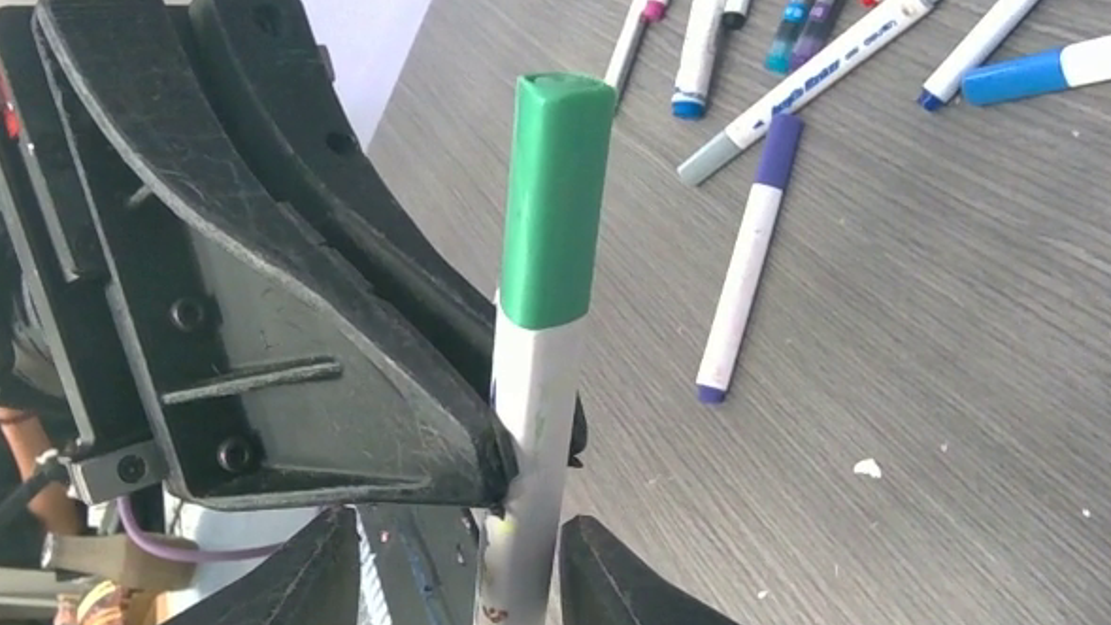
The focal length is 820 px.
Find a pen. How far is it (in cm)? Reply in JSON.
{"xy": [563, 101], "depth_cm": 9.3}
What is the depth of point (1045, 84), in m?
0.250
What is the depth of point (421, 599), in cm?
52.1
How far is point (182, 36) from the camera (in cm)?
16.0
